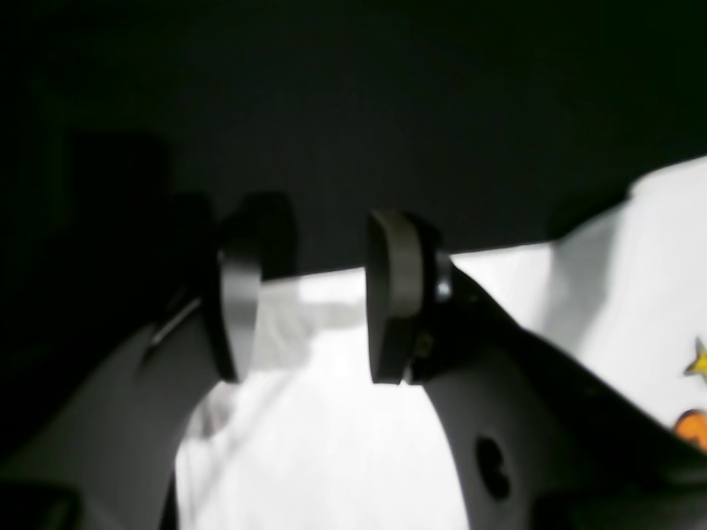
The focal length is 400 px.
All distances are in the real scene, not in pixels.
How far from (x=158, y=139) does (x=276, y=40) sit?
0.074 meters

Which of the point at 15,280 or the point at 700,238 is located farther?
the point at 700,238

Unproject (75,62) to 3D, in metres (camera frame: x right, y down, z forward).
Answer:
(-0.125, -0.091, 0.170)

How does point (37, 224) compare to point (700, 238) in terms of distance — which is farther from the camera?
point (700, 238)

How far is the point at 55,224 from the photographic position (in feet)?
0.536

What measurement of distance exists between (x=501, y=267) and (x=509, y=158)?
0.055 m

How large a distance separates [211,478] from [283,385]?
0.049m

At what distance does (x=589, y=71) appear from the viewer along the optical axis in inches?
8.70

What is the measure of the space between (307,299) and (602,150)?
0.172 metres

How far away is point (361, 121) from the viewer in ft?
0.638

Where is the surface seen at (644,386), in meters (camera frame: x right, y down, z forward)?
(0.147, 0.062, 0.212)

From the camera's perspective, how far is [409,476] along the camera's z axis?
0.185 meters

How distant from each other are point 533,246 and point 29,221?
233 mm

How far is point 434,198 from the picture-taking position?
0.198 meters

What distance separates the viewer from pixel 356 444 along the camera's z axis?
7.13 inches

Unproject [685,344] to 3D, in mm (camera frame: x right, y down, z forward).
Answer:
(172, 41, 219)

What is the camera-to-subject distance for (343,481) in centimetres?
17.9

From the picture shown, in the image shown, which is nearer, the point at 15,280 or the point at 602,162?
the point at 15,280

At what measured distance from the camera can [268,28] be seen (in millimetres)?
189

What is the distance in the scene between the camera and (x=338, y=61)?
0.639ft

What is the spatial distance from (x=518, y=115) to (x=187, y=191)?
0.168 metres
